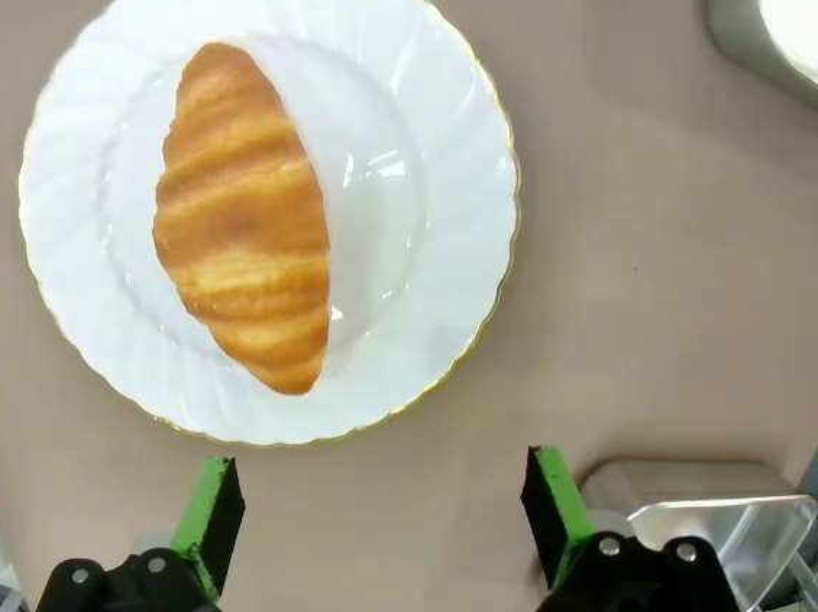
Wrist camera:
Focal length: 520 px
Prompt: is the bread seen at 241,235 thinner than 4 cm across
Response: no

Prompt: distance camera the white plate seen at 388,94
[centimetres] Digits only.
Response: 19.7

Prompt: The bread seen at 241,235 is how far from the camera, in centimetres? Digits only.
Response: 18.1

